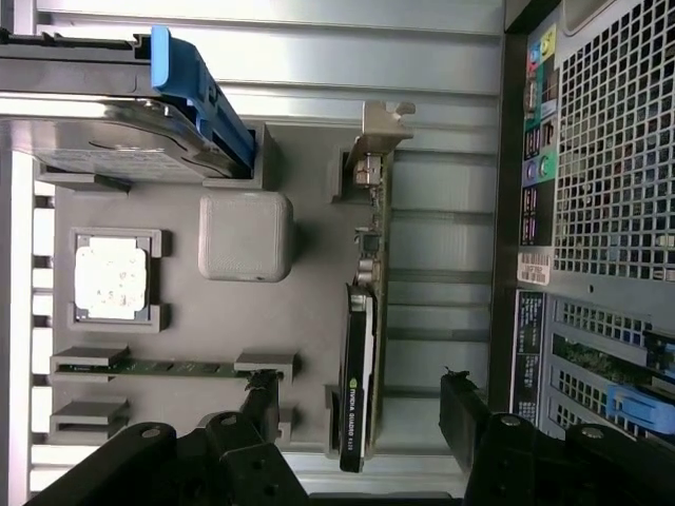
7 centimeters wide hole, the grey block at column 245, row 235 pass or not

Yes

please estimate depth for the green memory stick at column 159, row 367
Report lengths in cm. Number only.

25.7

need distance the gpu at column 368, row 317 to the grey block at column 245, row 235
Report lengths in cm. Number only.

8.7

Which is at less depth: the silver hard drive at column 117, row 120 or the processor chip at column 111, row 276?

silver hard drive

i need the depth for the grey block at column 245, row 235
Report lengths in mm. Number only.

130

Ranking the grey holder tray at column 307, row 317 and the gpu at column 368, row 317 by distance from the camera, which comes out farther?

grey holder tray

